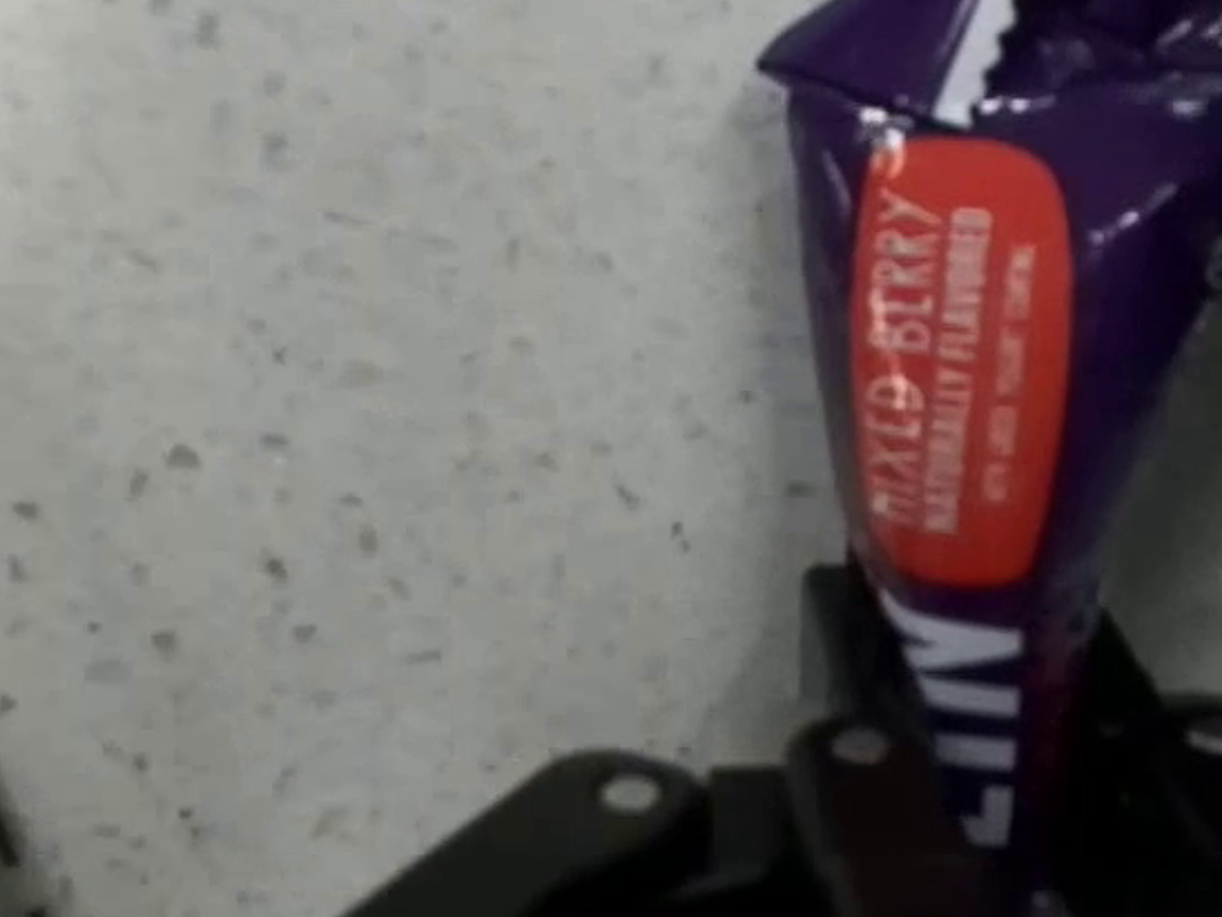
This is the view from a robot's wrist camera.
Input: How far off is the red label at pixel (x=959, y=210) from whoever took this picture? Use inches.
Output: Around 4.9 inches.
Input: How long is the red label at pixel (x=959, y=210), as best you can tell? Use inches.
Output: Around 1.4 inches.
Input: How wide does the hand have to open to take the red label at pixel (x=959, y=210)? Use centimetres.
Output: Around 1.7 centimetres.
